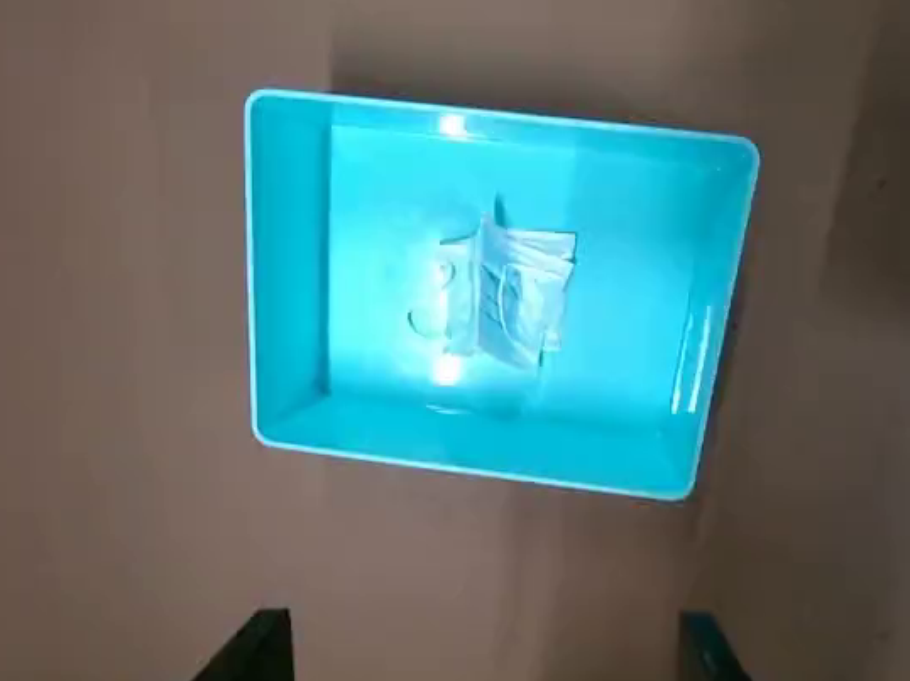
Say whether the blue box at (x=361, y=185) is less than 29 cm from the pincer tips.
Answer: no
